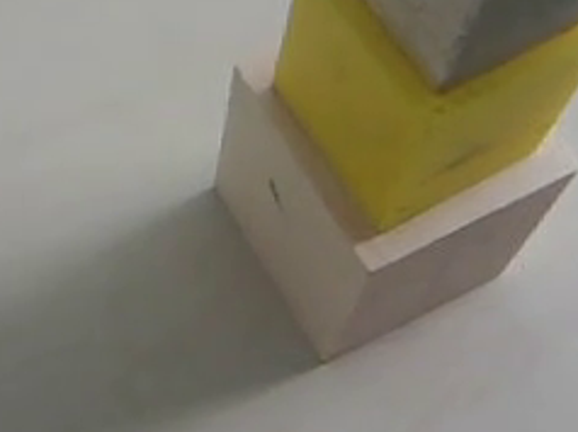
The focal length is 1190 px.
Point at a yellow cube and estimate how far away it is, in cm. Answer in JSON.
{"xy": [406, 146], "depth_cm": 31.3}
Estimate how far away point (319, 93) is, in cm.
34.0
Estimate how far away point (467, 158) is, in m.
0.334
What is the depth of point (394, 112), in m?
0.309
